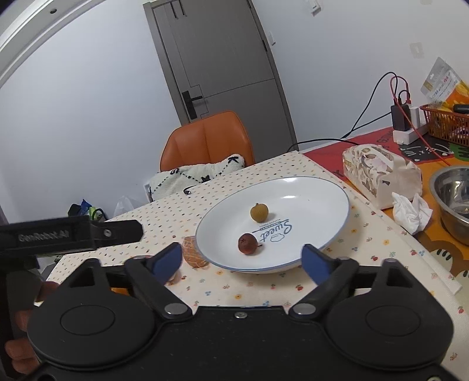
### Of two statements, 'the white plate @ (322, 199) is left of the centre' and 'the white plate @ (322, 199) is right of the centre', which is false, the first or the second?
the first

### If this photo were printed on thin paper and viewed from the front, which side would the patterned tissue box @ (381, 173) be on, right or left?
right

